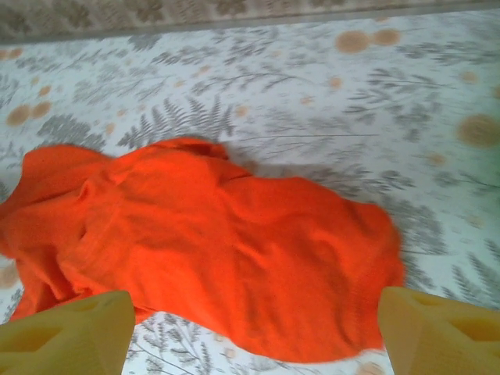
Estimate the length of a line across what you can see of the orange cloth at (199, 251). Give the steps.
Real span ≈ 18.3 cm
Edges: (189, 320), (217, 144)
Span in the image = √((217 − 189)² + (320 − 144)²) = 178 px
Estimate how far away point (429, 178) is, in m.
0.29
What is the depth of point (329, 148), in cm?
32.9
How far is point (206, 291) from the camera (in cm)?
25.7
